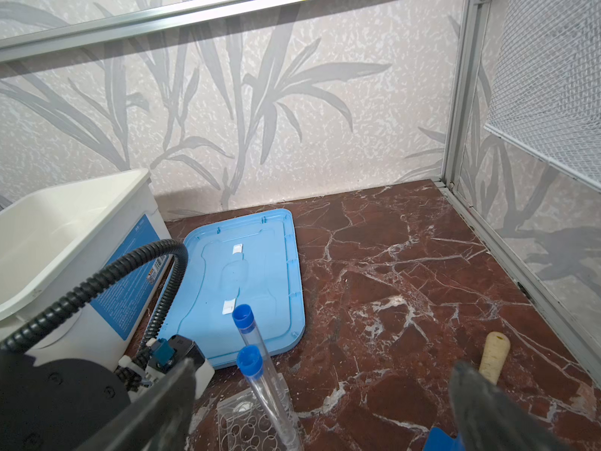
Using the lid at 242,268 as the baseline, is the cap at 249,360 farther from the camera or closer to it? Closer
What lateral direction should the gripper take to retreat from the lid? Right
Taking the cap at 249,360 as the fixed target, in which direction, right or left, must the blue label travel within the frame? Right
